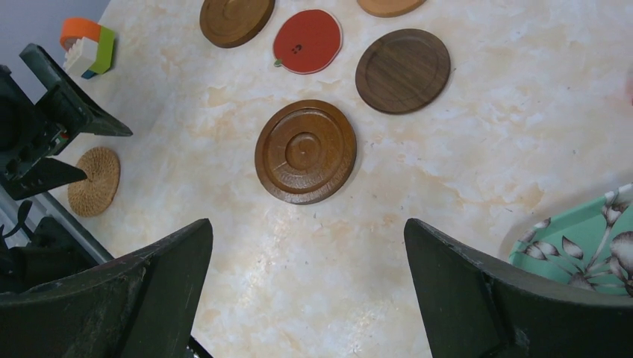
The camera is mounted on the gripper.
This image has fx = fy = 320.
What is the depth gap between the gripper fingertips and the teal floral tray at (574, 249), along the approach direction only? Round it. 3 cm
how far sideways is the teal floral tray from the tool tip
Round it. 19 cm to the right
